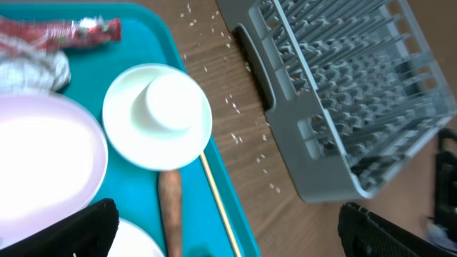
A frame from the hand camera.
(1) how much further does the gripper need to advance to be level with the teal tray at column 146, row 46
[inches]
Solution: 10.3 in
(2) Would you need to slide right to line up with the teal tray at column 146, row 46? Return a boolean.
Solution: false
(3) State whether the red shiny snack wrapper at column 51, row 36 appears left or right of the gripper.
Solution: left
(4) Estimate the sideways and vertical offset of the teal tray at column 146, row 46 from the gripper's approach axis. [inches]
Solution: left: 4.4 in; up: 1.4 in
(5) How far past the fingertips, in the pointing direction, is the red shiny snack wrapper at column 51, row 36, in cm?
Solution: 17.2 cm
